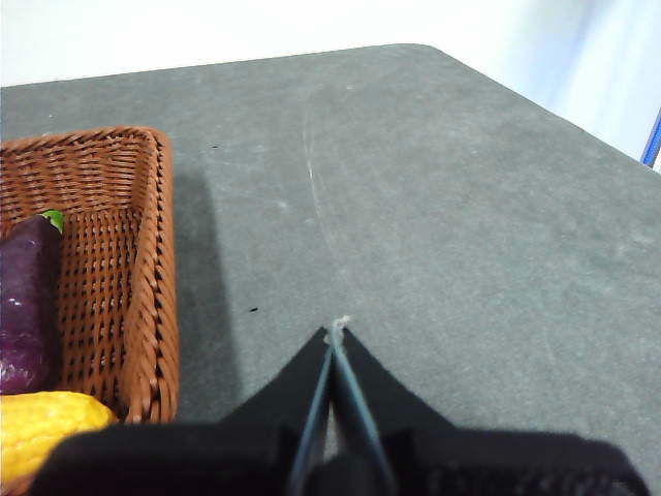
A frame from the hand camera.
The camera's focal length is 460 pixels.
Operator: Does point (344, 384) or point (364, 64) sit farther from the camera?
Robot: point (364, 64)
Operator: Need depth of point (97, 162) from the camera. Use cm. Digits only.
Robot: 35.4
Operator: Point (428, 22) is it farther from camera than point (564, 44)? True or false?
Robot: False
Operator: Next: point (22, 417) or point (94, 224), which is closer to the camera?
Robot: point (22, 417)
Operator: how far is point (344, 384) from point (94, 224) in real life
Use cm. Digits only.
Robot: 31.0
